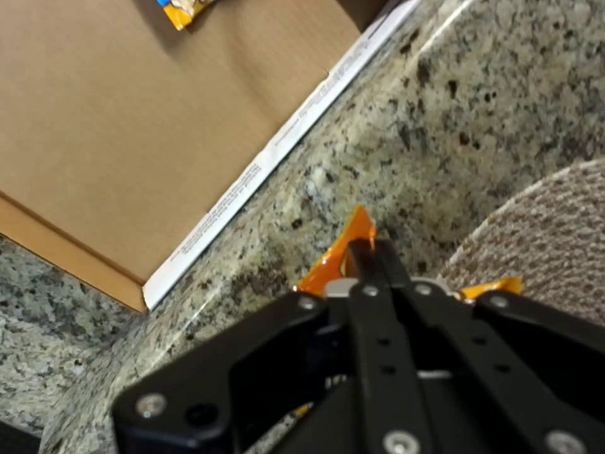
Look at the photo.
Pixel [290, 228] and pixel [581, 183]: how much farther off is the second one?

7.2 centimetres.

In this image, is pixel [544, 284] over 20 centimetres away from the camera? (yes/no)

Yes.

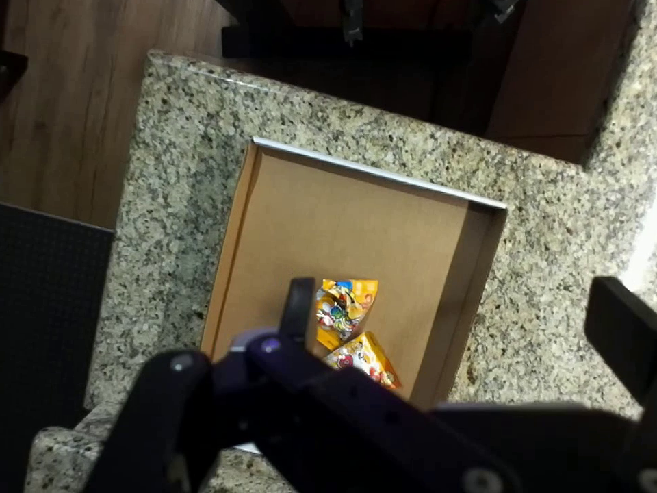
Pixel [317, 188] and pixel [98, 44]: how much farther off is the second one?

93.5 centimetres.

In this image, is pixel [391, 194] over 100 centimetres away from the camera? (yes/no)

No.

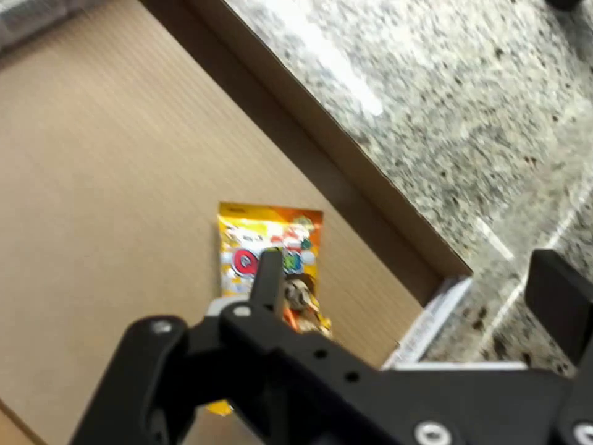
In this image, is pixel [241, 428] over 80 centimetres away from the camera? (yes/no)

No.

